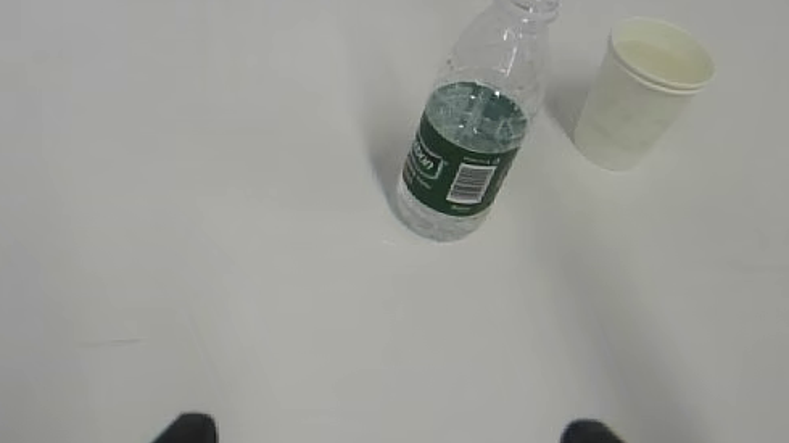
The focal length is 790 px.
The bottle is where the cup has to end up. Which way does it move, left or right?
Left.
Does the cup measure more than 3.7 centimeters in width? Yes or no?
Yes.
